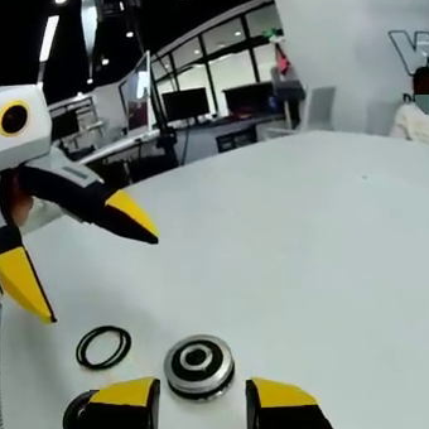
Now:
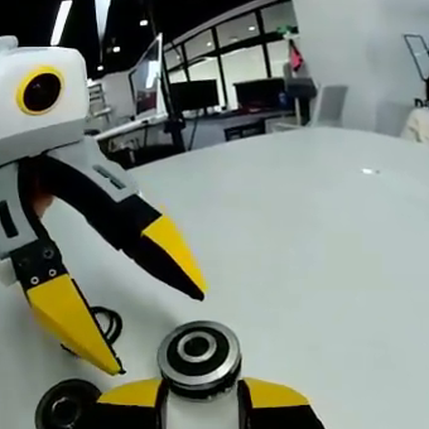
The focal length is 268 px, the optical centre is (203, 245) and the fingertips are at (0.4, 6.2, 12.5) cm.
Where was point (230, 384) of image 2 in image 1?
[224, 388]
